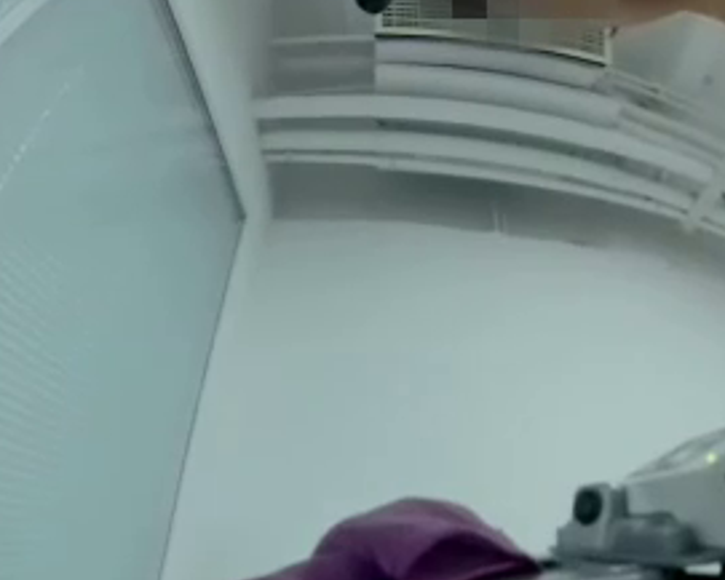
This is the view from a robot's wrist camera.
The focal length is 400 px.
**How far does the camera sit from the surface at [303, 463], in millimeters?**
1226

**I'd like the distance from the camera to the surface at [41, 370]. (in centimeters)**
59

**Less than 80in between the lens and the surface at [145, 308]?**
yes

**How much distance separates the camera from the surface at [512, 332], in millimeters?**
1688

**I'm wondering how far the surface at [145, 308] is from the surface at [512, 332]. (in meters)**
1.38

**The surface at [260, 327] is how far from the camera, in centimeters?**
156

